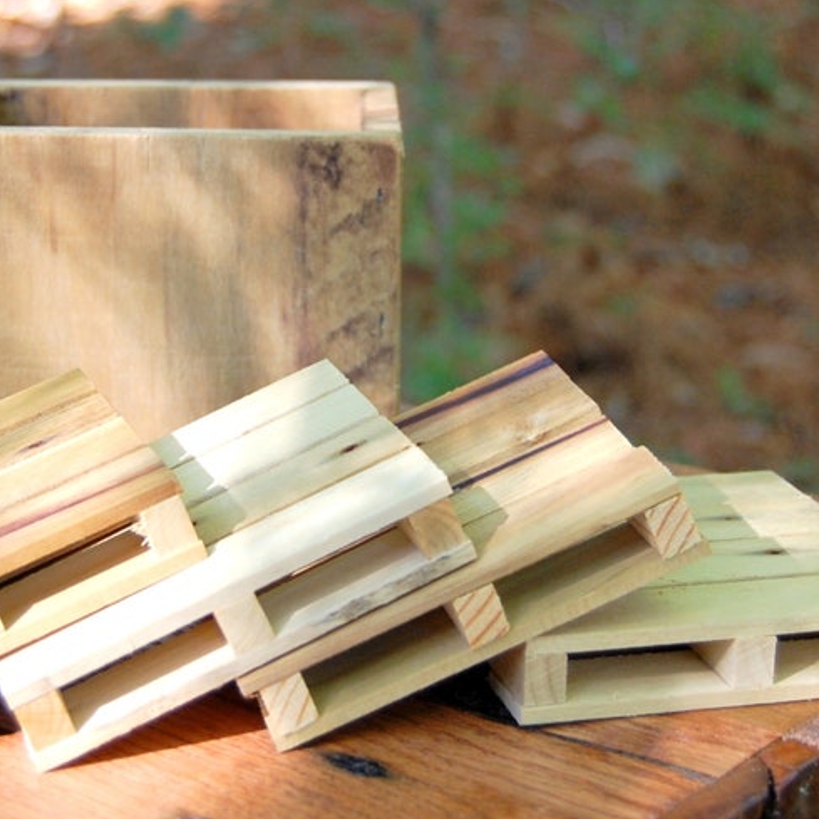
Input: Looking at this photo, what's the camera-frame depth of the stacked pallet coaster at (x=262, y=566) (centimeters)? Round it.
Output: 48
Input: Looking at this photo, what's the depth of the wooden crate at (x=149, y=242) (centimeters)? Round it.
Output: 59
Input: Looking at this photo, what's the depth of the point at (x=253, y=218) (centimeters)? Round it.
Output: 59
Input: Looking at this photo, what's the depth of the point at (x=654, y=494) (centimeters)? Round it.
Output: 49
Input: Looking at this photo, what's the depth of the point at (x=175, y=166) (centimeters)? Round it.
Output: 58
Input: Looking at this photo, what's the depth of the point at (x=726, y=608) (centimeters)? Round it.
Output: 51
